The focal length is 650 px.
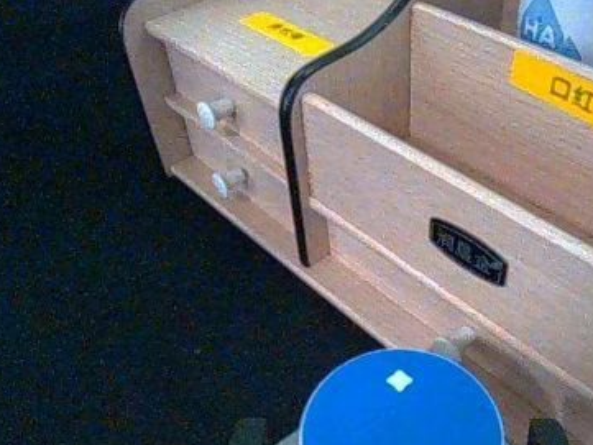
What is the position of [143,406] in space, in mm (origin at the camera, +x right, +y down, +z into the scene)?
(-57, 69, 249)

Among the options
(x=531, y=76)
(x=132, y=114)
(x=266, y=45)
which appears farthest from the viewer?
(x=132, y=114)

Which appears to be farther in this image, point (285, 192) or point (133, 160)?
point (133, 160)

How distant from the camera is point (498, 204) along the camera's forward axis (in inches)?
6.91

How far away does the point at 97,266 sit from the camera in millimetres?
309

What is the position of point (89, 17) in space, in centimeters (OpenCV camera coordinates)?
(-15.7, -15.7, 51.5)

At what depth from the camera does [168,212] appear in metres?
0.33

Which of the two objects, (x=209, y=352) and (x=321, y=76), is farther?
(x=209, y=352)

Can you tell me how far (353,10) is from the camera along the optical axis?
29.4 centimetres

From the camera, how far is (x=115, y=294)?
0.965ft

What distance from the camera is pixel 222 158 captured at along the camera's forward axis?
0.32 metres

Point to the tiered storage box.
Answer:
(585,237)

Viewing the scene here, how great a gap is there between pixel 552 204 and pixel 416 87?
73 millimetres

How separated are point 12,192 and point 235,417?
0.636 ft

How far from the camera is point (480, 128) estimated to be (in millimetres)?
243

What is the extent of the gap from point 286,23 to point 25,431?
7.67 inches

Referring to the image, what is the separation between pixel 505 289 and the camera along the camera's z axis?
0.19 m

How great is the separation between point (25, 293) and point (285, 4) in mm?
176
